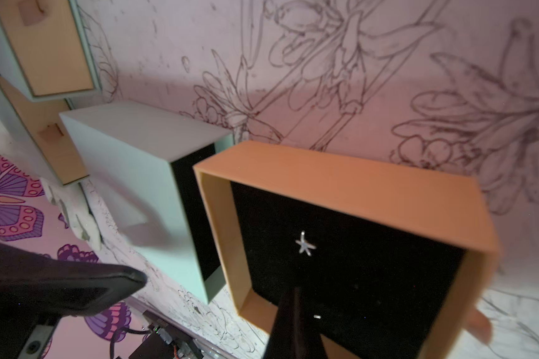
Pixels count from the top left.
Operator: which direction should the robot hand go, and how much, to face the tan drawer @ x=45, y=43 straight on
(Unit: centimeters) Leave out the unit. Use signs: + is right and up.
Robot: [-14, 10]
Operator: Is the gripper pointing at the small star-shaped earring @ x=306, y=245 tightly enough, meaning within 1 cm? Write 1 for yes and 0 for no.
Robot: 0
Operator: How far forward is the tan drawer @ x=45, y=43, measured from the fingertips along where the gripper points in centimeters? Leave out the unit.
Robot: 8
